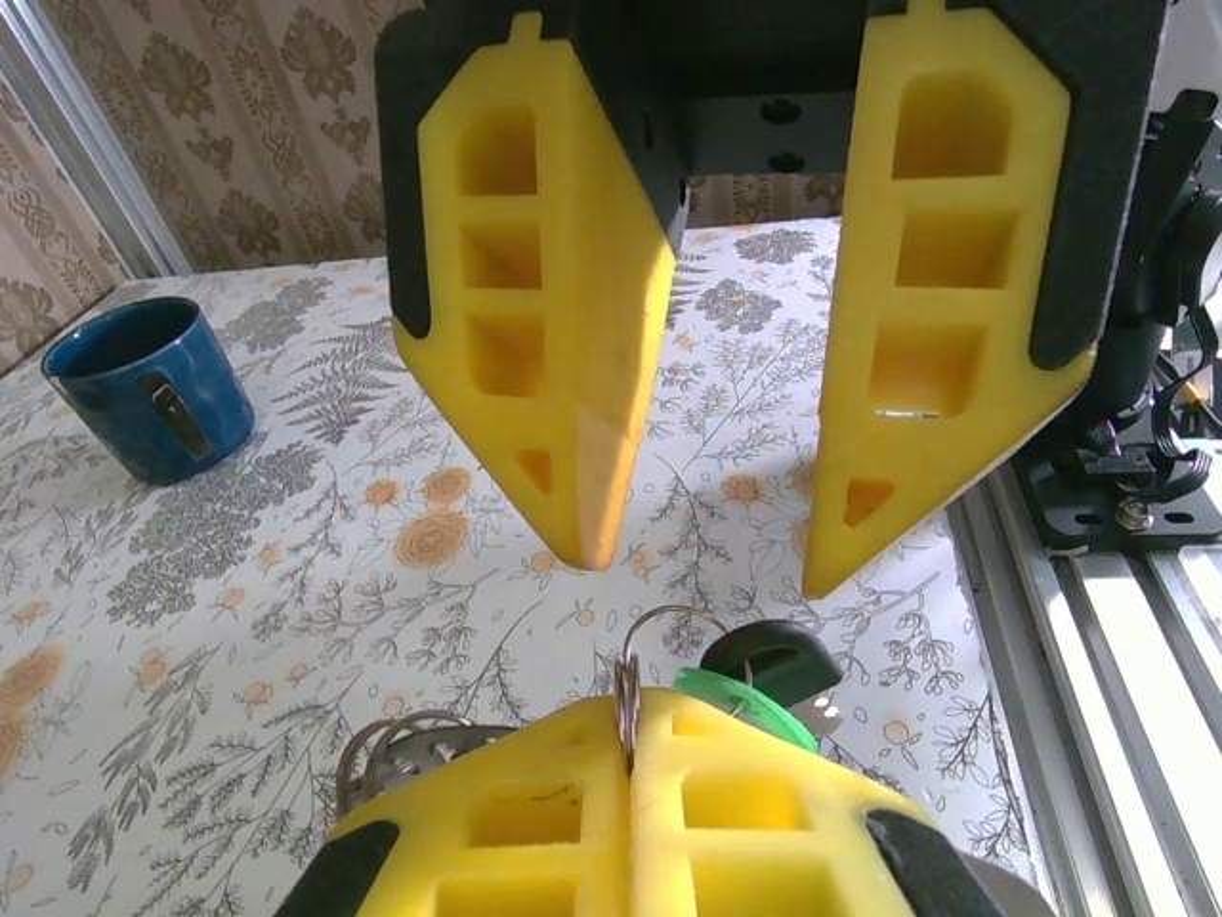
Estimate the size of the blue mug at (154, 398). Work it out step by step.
Physical size ≈ 11.5 cm
Edge pixels: (107, 314), (196, 473)
Size in the image = √((196 - 107)² + (473 - 314)²) = 182 px
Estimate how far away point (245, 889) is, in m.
0.27
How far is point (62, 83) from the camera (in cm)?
65.3
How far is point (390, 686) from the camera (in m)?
0.32
